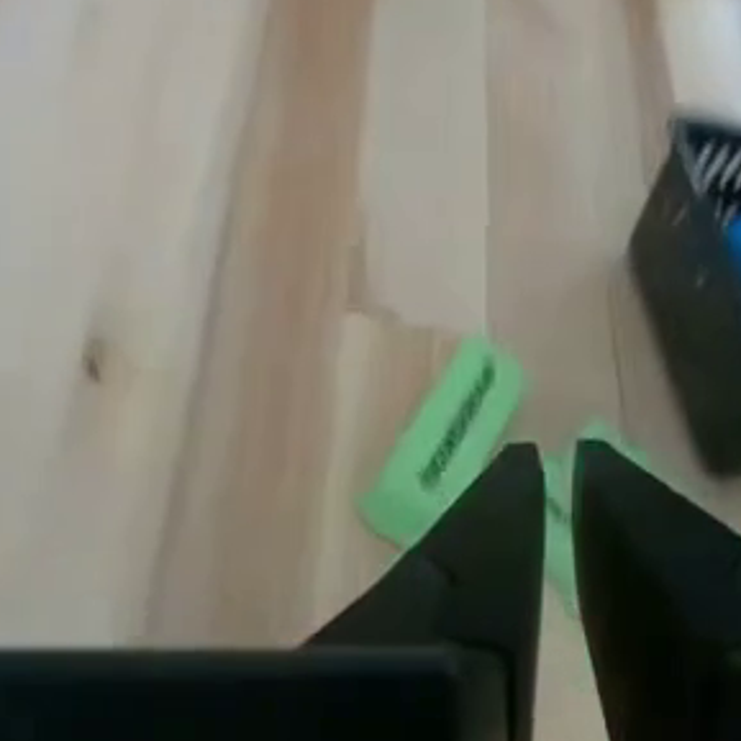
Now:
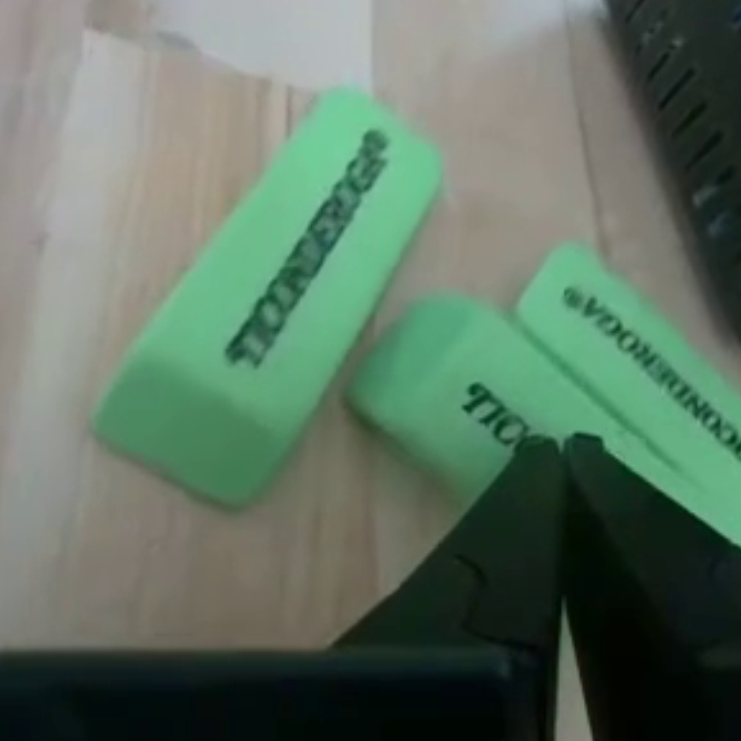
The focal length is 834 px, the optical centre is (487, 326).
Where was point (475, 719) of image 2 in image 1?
on the gripper
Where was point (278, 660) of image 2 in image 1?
on the gripper
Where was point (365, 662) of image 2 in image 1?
on the gripper
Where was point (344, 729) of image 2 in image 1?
on the gripper
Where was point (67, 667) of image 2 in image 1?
on the gripper
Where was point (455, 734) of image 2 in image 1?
on the gripper
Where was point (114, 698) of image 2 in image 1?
on the gripper
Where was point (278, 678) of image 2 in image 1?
on the gripper
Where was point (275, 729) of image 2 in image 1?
on the gripper
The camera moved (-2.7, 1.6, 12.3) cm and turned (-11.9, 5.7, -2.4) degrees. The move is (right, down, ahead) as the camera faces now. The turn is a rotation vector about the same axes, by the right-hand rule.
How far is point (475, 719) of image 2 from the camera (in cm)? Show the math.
Match in image 1: it moves with the camera, so can't triangulate
Estimated depth ≈ 3.5 cm
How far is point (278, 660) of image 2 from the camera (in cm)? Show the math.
Match in image 1: it moves with the camera, so can't triangulate
Estimated depth ≈ 3.5 cm
